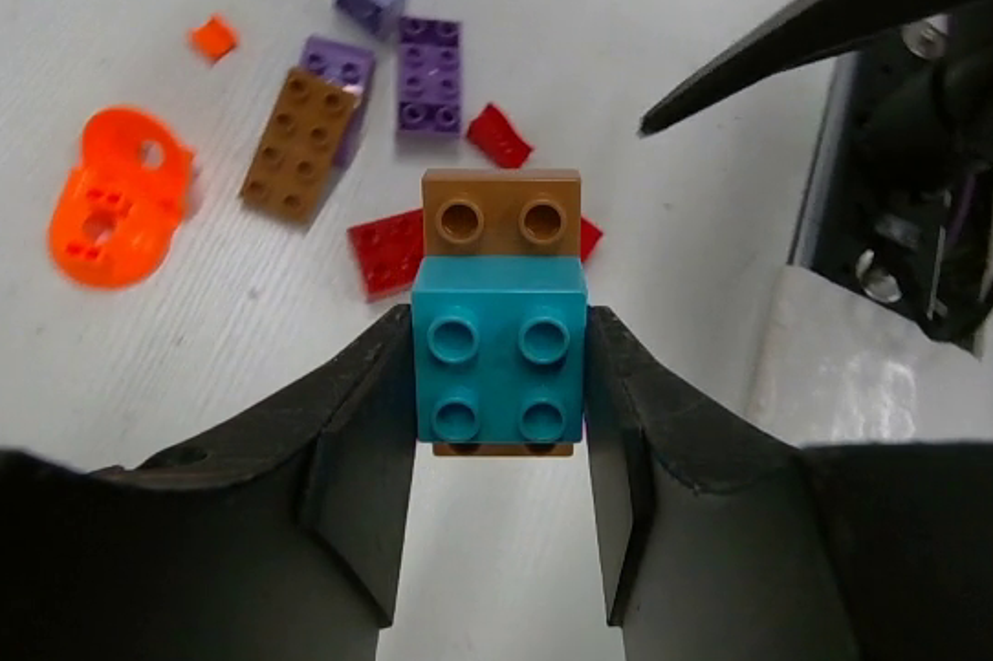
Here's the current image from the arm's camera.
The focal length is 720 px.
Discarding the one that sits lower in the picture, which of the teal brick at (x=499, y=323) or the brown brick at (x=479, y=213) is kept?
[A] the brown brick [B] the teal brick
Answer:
A
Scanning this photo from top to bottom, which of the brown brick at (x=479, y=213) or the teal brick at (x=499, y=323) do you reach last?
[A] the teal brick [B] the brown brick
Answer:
A
